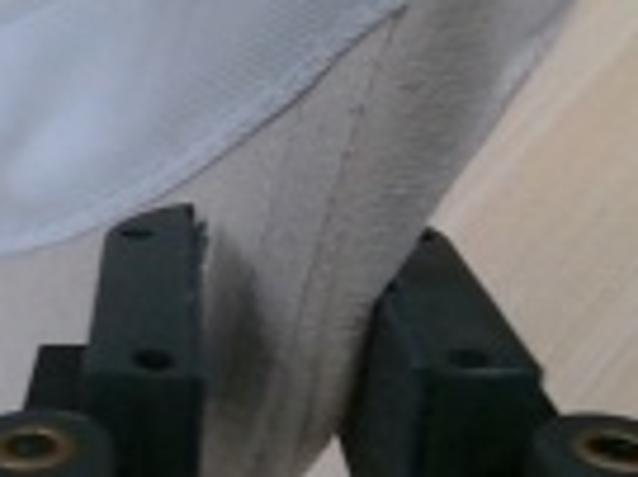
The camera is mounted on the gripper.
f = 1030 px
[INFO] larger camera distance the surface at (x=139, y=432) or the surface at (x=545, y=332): surface at (x=545, y=332)
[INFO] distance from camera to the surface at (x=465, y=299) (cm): 9.6
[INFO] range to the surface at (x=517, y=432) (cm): 8.3
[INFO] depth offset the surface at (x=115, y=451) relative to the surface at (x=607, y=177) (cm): -21.5
